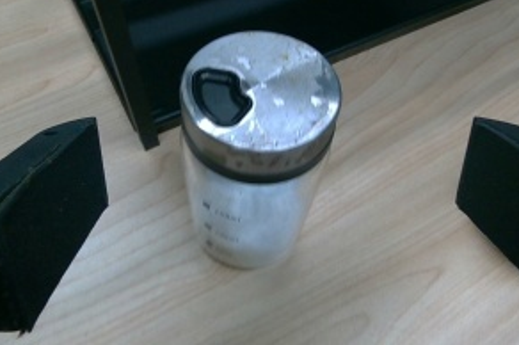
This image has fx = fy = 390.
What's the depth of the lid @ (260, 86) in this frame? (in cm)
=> 12.6 cm.
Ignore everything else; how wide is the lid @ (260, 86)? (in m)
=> 0.049 m.
